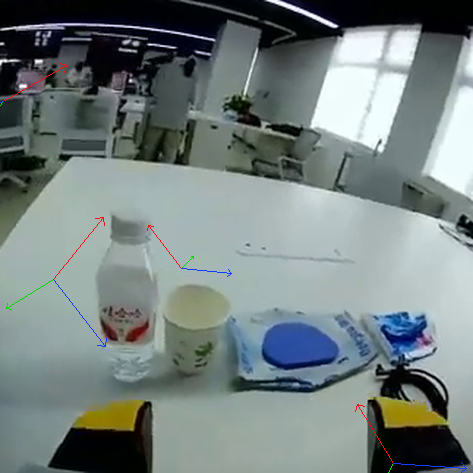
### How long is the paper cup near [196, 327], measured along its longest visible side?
97 mm, roughly.

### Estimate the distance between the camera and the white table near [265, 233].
About 702 mm.

